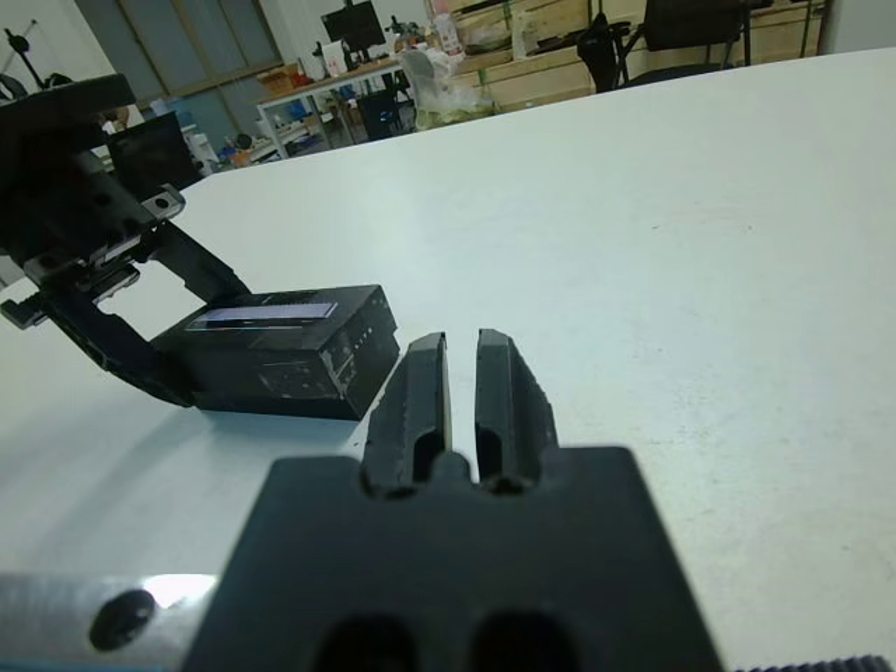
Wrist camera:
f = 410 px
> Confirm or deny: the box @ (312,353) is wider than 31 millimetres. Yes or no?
yes
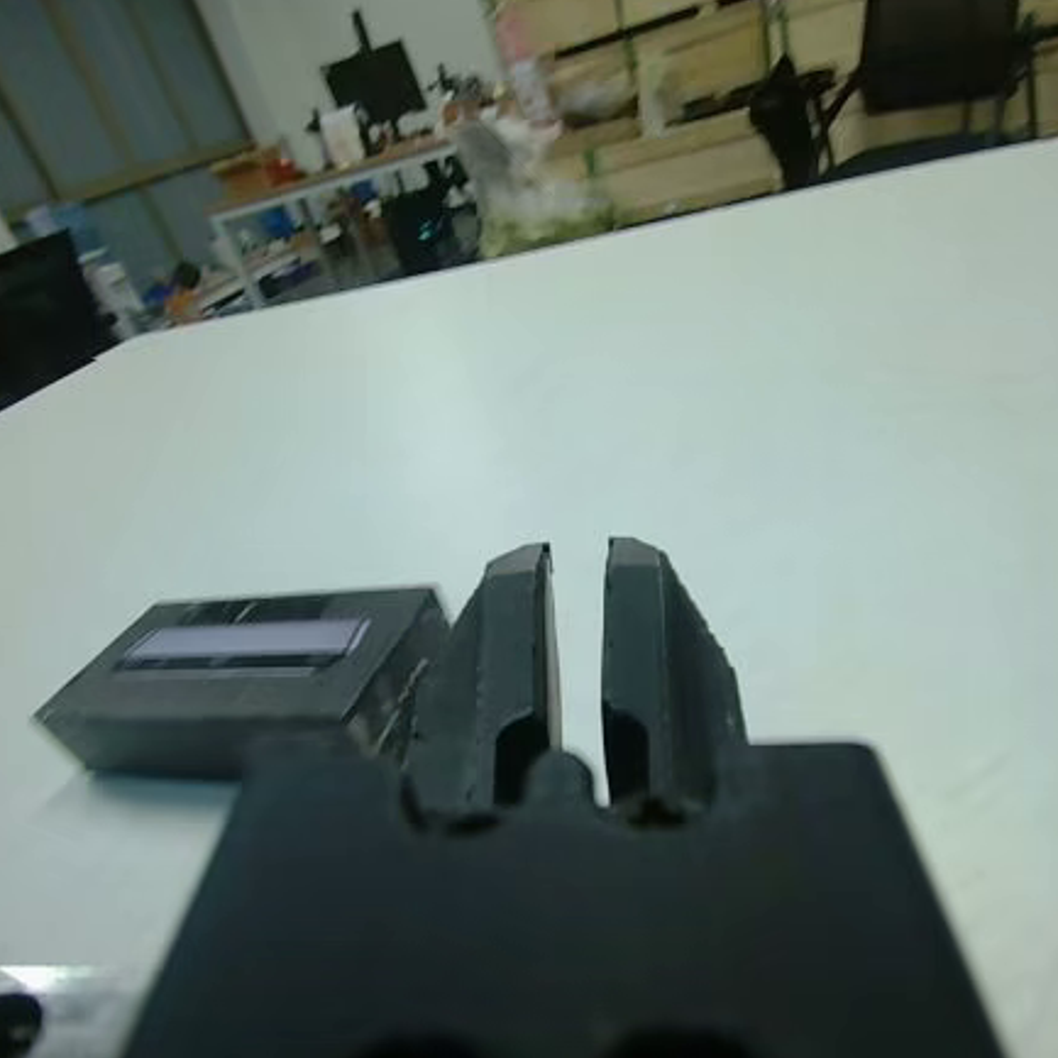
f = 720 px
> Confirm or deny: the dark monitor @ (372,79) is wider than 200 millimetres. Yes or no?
yes
